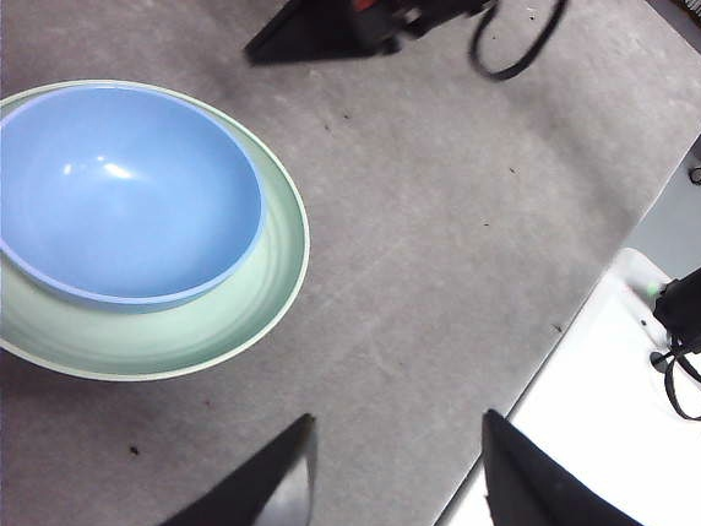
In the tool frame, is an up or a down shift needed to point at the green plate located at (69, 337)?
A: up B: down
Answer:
B: down
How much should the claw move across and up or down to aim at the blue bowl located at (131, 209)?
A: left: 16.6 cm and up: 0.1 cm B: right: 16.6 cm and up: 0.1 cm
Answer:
A: left: 16.6 cm and up: 0.1 cm
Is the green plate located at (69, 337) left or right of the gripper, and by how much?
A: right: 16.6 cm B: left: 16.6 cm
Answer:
B: left: 16.6 cm
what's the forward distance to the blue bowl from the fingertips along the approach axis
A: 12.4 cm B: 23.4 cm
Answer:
B: 23.4 cm
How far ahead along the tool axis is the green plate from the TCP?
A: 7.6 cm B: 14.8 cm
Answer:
B: 14.8 cm
